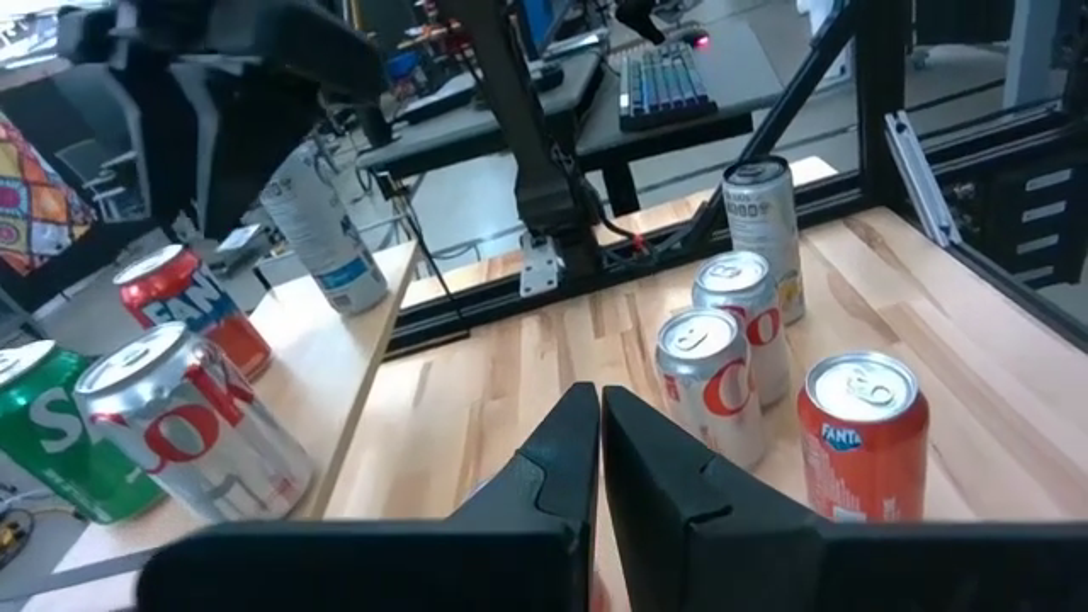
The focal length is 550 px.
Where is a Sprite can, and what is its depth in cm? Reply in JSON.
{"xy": [51, 441], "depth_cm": 32.8}
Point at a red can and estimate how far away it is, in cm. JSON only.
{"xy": [172, 289], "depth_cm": 42.3}
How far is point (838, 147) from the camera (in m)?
2.395
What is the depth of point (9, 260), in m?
4.456
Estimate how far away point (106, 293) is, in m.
4.478
